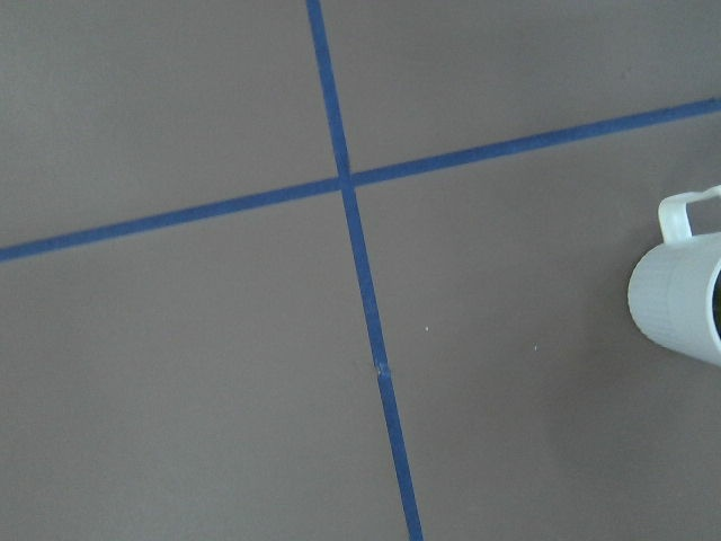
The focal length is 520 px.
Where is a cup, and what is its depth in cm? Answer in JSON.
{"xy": [671, 286], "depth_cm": 31.5}
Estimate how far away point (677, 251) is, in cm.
32.8
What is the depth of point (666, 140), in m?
0.369
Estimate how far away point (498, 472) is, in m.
0.376
